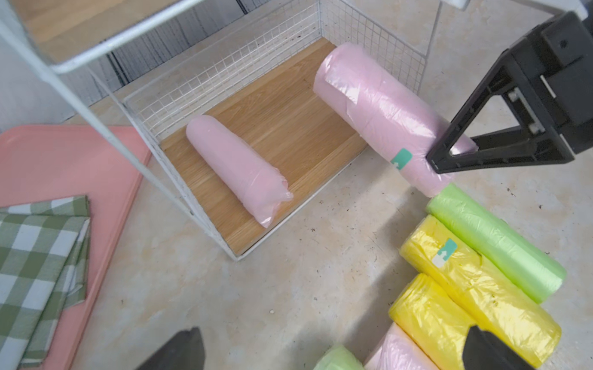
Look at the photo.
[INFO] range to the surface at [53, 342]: 0.307 meters
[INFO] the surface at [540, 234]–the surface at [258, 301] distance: 0.310 meters
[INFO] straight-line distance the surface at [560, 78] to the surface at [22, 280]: 0.465 meters
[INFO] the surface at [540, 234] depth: 0.292 meters
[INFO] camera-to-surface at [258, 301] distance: 0.301 meters
